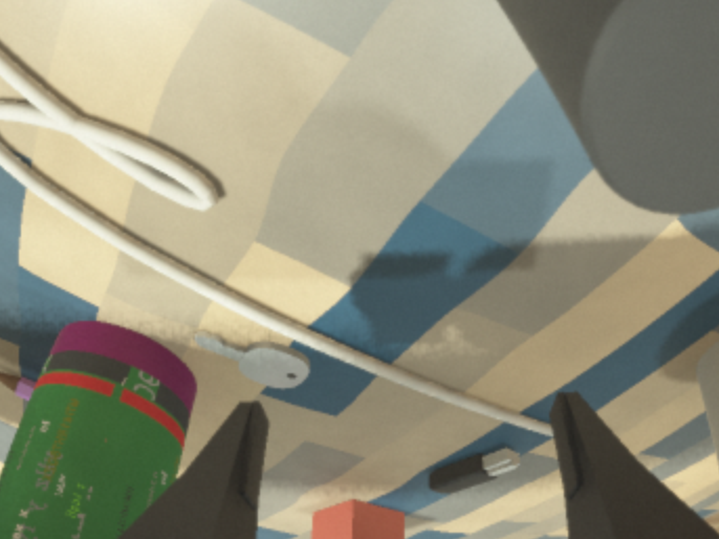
Determine whether the key at pixel (260, 359) is within 10 cm of the end-effector fingertips. Format: JSON
Answer: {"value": true}
Align with the plug at pixel (472, 470): left or right? Format: JSON
Answer: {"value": "right"}
how far r the fingers from the cylinder at pixel (663, 40)
[cm] Roughly is fine. Format: JSON
Answer: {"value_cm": 11}
What is the current distance between the fingertips and the spot at pixel (455, 38)? [cm] Roughly is fine. Format: JSON
Answer: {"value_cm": 9}
Quick check: fingertips to the plug at pixel (472, 470), along the approach axis, how far? [cm] Roughly is fine. Format: JSON
Answer: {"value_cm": 4}
How far does the hand have to reach forward to get level with the spot at pixel (411, 412)? [cm] Roughly is fine. Format: JSON
Answer: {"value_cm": 5}
Are the gripper and the spot at pixel (411, 412) aligned to within 4 cm? Format: JSON
Answer: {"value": false}
